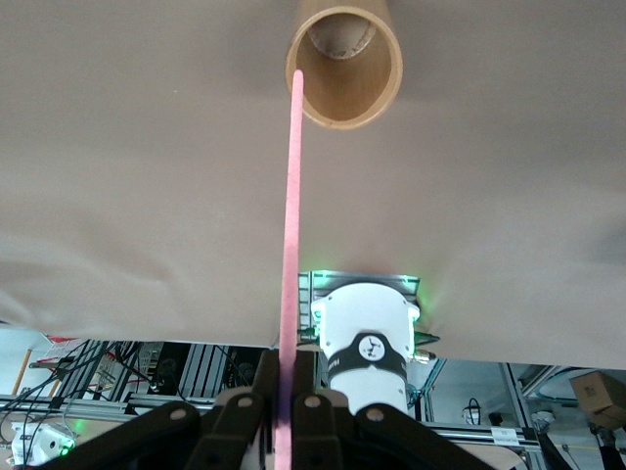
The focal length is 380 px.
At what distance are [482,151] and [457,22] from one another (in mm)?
152

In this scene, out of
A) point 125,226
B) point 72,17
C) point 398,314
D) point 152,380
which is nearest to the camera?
point 72,17

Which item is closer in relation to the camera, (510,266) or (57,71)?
(57,71)

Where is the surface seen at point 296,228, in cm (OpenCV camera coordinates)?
(-0.9, -0.4, 18.1)

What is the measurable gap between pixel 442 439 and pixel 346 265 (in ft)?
1.654

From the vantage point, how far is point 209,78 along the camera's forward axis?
396 millimetres

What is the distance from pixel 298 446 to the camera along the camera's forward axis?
0.091m

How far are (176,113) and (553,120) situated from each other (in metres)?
0.416

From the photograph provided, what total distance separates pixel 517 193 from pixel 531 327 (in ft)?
1.140

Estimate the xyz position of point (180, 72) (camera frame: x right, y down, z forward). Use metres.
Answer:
(-0.141, -0.171, 0.393)

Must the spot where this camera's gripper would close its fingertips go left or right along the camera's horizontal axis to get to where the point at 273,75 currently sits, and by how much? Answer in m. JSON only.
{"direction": "left", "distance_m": 0.033}

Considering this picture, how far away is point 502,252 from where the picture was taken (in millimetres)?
562

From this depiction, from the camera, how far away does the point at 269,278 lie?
0.638 meters

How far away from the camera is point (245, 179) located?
49.0 centimetres

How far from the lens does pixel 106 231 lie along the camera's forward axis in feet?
1.889

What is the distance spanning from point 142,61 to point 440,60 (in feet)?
0.989

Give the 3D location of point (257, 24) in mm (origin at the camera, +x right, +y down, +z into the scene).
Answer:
(-54, -200, 355)

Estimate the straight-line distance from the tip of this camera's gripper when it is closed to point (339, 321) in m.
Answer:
0.432

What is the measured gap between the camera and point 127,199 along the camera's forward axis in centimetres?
52.5

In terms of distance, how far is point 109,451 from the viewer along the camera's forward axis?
9.4 centimetres

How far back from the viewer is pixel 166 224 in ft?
1.831

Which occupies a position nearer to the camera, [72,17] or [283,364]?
[283,364]

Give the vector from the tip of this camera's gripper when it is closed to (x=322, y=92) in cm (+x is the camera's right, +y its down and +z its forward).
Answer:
(1.7, -17.9, 14.8)

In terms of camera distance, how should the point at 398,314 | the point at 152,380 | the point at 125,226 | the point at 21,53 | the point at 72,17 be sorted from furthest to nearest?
the point at 152,380 > the point at 398,314 > the point at 125,226 > the point at 21,53 > the point at 72,17

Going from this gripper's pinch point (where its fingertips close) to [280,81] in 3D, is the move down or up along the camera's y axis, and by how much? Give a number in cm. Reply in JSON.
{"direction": "up", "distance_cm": 22.1}

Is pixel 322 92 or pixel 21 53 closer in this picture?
pixel 322 92

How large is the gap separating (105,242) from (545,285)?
2.334ft
